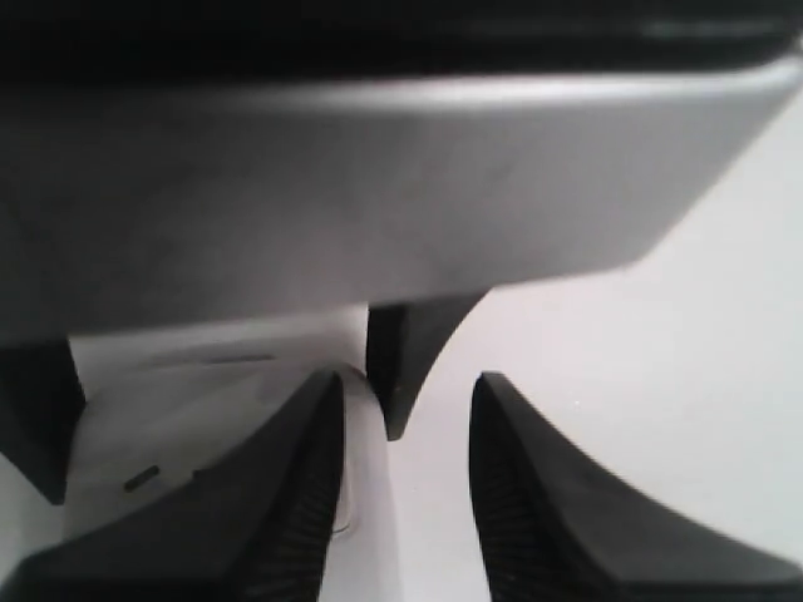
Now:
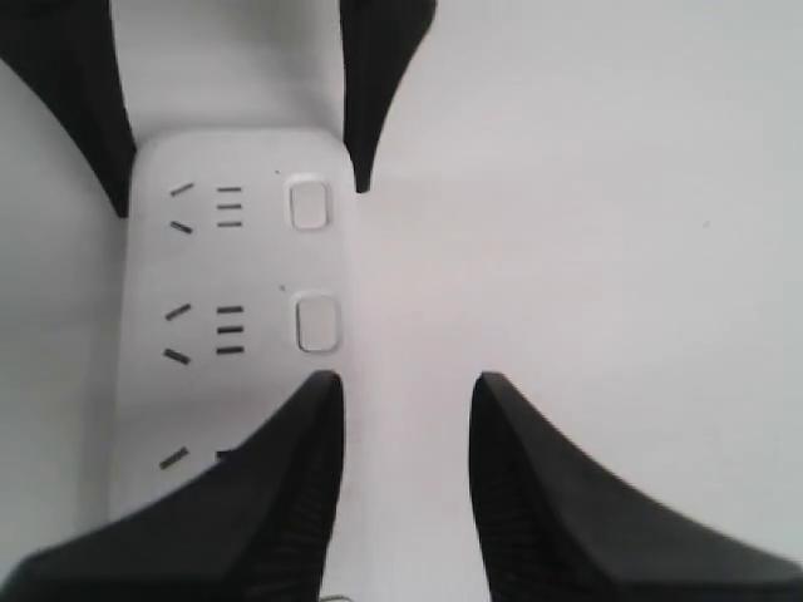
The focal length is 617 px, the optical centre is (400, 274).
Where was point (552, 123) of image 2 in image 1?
[620, 320]
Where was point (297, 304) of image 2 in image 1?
out of view
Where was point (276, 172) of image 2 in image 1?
hidden
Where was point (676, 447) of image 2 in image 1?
out of view
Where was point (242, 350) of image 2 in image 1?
out of view
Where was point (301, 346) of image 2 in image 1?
out of view
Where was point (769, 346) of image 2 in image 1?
out of view
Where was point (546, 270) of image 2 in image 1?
hidden
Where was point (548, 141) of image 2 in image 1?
[617, 344]
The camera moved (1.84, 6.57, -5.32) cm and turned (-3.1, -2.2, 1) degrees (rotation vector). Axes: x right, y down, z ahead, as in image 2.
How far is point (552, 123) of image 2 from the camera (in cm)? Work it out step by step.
Same point in image 1: (620, 320)
Lens distortion: small
With the camera's turn undone = (620, 320) rotated by (3.1, 2.2, -1) degrees = (647, 283)
Shift in y = 283 - 123 = 160 px
Pixels from centre = 283 - 274 = 9 px
Depth = (focal length * move down - pixels from centre * move ahead) / shift = (617 * 6.57 - 9 * (-5.32)) / 160 = (4053.69 - (-47.88)) / 160 = 4101.57 / 160 = 25.6 cm
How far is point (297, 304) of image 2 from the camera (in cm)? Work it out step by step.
Same point in image 1: out of view, so can't triangulate
Depth by eye ~ 18.5 cm
